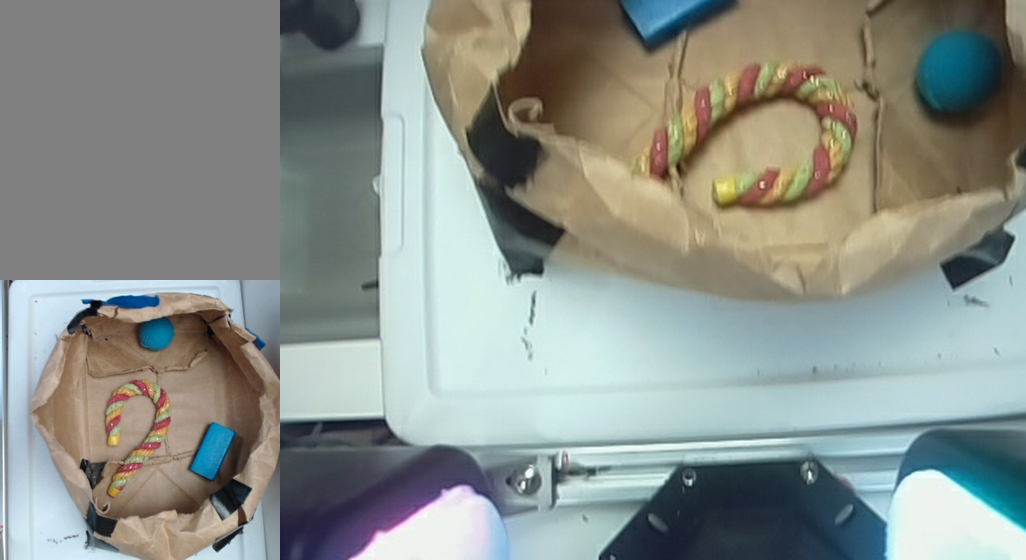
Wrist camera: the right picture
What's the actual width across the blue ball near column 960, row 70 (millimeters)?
41

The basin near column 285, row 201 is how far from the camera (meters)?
0.362

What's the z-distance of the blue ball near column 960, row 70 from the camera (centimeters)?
25.9

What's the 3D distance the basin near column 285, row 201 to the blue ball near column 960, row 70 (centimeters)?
42.9

